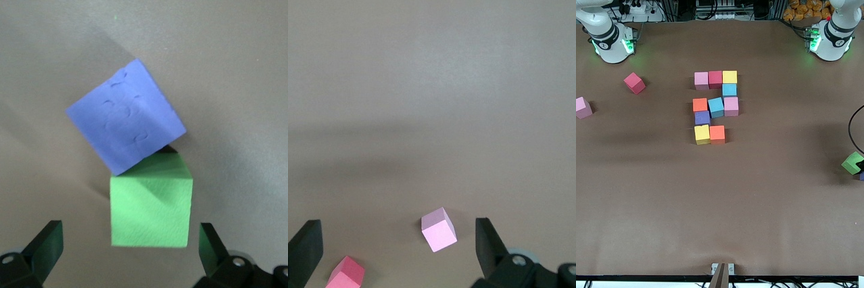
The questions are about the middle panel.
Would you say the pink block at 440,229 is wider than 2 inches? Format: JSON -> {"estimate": true}
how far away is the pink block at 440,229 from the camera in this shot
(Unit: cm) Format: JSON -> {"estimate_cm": 57.8}
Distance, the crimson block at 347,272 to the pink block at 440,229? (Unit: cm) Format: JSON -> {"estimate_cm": 24.3}
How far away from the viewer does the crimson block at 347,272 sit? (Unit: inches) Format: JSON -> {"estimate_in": 23.8}
